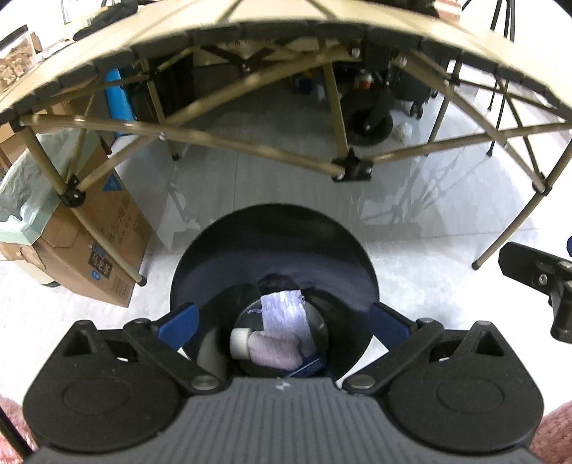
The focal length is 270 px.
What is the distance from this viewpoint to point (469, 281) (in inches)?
21.48

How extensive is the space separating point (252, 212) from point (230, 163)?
0.49m

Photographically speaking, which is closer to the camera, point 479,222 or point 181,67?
point 181,67

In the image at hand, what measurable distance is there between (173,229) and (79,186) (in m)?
0.35

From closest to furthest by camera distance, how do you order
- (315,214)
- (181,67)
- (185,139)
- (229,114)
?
(185,139) → (315,214) → (181,67) → (229,114)

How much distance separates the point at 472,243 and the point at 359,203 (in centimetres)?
34.7

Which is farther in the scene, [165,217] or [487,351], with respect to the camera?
[165,217]

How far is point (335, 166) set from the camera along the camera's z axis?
0.29m

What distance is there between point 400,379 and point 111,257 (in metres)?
0.56

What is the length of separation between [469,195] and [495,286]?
0.31 metres

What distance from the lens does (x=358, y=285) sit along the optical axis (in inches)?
12.01

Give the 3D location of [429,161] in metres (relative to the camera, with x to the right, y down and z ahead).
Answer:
(0.482, -0.258, 0.768)

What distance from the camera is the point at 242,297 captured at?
1.528 ft

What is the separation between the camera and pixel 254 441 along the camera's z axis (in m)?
0.04

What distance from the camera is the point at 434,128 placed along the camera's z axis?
68.9 centimetres

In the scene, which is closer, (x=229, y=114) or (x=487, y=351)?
(x=487, y=351)

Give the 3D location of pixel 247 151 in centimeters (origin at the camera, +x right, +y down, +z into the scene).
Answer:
(-3.7, -9.0, 26.1)

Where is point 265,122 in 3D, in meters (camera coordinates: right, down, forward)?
(-0.065, -0.404, 0.863)

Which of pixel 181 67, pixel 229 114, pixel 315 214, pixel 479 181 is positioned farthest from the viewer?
pixel 229 114

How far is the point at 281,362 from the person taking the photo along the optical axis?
0.41m

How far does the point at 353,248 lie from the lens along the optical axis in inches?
11.62

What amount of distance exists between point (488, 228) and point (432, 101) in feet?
2.39

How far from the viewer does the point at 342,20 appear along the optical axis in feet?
0.33
